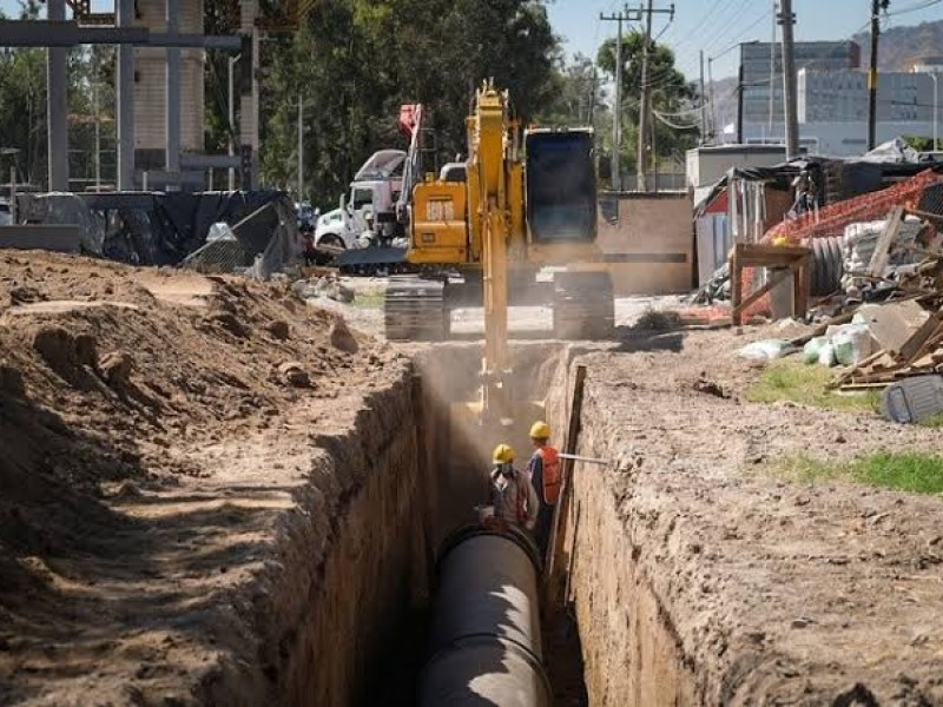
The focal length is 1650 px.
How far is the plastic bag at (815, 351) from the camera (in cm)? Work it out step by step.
Endpoints: (822, 336), (804, 363)
Actual size ≈ 36.7 cm
Size in the image = √((822 - 804)² + (363 - 336)²) = 32 px
Depth = focal length · actual size / size in the image = 1650 · 36.7 / 32 = 1892.3 cm
